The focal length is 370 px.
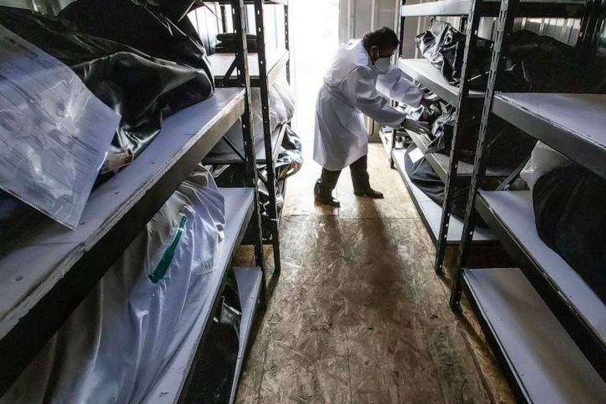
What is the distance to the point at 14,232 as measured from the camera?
489mm

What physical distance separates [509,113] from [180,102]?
3.24 ft

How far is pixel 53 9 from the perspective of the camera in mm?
1300

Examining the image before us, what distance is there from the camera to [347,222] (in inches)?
96.1

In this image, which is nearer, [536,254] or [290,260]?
[536,254]

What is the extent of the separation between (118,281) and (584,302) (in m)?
1.09

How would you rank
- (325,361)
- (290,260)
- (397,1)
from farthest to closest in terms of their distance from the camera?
(397,1), (290,260), (325,361)

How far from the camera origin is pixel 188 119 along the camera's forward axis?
101cm

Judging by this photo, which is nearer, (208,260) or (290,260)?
(208,260)

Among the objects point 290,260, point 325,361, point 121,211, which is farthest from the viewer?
point 290,260

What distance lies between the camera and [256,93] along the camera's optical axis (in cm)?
188

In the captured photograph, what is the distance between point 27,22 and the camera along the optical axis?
0.78m

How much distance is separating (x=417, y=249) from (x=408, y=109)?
1209mm

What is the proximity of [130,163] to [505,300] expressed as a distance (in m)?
1.37

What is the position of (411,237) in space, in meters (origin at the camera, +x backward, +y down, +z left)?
(-2.24, 0.22, -0.68)

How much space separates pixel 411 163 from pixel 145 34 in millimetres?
1991

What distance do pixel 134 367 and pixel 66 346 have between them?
12 cm

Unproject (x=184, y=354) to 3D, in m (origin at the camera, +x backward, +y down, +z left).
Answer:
(-0.85, 0.34, 0.26)

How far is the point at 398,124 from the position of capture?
2.37 meters

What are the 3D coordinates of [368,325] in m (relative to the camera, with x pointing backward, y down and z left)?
(-1.61, 0.55, -0.29)

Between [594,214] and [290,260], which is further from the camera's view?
[290,260]

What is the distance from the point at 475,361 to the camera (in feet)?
4.62

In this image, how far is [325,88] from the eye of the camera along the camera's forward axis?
2.58 metres
